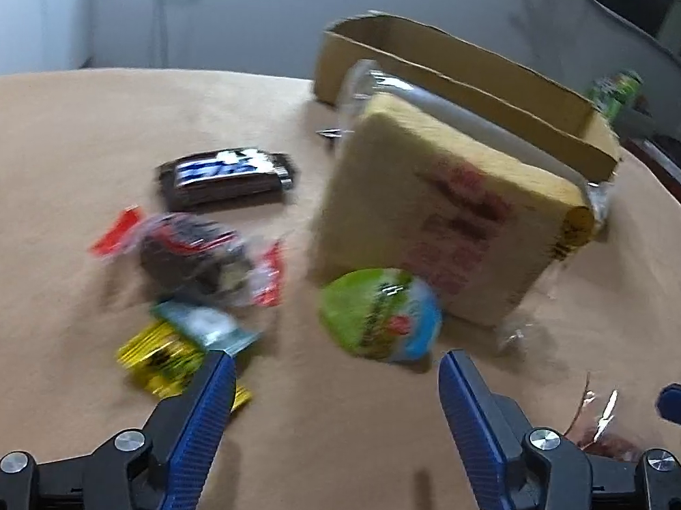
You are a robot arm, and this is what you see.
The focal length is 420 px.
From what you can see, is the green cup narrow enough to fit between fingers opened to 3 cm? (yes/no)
No
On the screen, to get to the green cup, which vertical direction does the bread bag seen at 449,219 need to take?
down
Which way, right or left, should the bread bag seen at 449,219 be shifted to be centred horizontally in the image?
left
